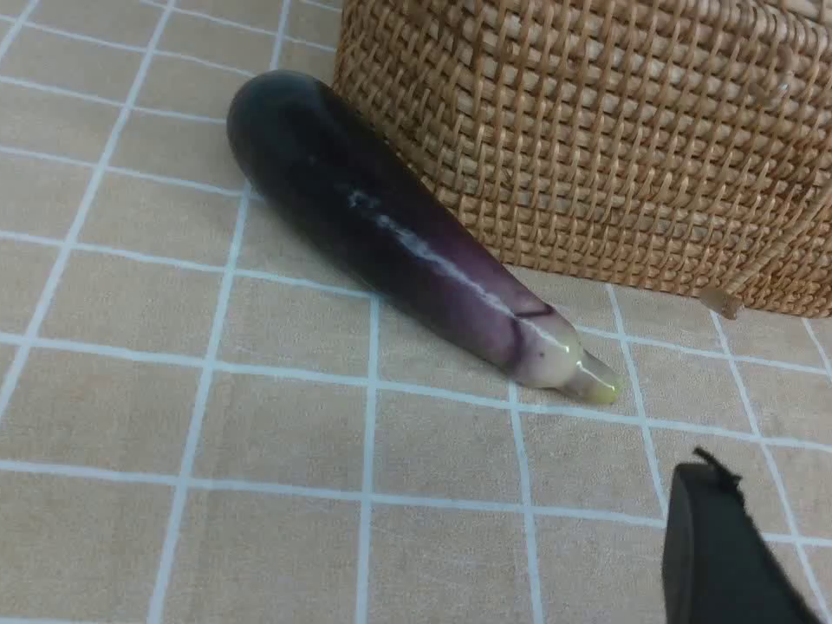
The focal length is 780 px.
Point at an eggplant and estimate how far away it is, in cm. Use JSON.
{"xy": [399, 234], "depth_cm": 25.5}
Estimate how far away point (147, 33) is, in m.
0.340
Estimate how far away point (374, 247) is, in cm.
25.5
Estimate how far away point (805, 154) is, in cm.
27.2
